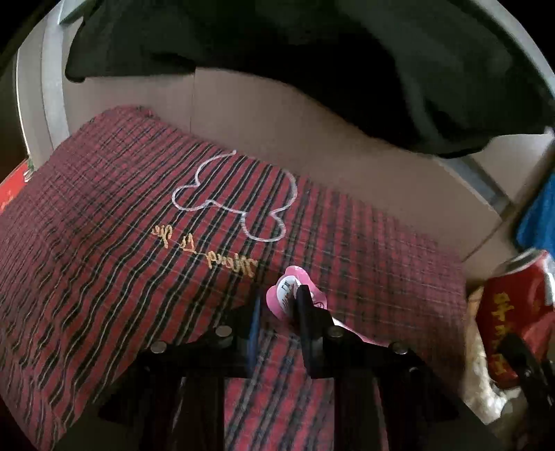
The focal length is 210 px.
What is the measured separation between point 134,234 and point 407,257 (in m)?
0.261

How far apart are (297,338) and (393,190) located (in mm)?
188

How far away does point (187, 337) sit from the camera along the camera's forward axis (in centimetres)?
10.8

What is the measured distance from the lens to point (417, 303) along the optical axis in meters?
0.166

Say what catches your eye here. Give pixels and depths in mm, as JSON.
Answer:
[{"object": "red plaid cushion", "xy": [114, 250], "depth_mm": 125}, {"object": "small pink wrapper", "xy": [282, 292], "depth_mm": 122}, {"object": "beige panel", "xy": [278, 113], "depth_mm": 199}]

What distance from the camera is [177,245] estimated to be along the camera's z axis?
146 mm

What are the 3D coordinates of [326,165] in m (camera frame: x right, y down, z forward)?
(0.054, -0.076, 0.223)

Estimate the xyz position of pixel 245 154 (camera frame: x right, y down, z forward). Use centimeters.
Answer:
(-3.9, -9.3, 23.6)

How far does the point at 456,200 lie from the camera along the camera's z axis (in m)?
0.185

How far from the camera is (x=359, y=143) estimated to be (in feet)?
0.631

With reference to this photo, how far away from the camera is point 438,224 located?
216 mm

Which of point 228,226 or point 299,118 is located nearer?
point 228,226

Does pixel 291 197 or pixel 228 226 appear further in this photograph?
pixel 291 197

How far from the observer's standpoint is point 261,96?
0.190 metres

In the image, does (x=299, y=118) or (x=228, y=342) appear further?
(x=299, y=118)

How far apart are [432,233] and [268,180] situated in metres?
0.221

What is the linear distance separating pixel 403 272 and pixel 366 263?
48mm

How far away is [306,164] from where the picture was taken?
231mm
